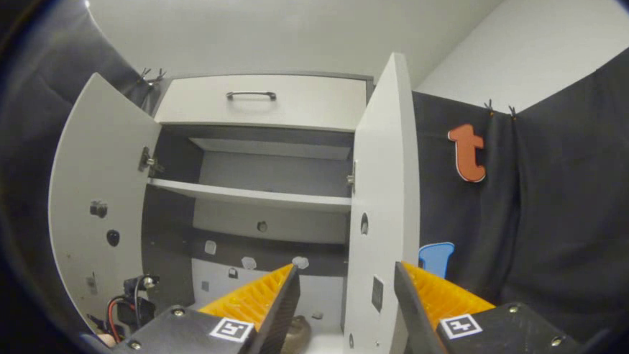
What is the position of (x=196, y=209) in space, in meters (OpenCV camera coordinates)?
(-0.399, 0.123, 0.704)

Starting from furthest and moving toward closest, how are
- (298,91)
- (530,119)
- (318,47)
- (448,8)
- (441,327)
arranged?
(318,47) > (448,8) > (530,119) > (298,91) > (441,327)

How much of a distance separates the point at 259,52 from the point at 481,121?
5.763 ft

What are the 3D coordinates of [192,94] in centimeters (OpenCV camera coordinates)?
(-31.4, -22.6, 49.2)

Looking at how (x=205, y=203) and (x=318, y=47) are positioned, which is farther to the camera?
(x=318, y=47)

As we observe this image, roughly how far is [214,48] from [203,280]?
192.2cm

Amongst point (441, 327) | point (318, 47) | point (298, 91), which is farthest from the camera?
point (318, 47)

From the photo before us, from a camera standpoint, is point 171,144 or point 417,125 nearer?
point 171,144

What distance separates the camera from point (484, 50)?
3.326ft

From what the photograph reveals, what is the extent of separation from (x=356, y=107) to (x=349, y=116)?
3.0 centimetres

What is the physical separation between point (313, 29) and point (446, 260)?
1.799 m

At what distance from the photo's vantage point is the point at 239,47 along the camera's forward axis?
1.589 m

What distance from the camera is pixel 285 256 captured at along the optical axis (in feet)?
2.169

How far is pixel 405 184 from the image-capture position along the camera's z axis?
6.63 inches

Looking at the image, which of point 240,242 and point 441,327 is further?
point 240,242

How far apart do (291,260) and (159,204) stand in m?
0.418

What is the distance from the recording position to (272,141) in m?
0.542

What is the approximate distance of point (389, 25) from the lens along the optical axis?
127.0cm

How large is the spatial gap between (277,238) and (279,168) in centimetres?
24.3

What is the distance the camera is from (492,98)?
0.951m

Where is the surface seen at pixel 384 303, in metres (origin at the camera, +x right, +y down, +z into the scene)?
(0.059, 0.132, 0.176)

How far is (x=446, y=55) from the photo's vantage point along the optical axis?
1.434 metres

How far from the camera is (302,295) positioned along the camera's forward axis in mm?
624
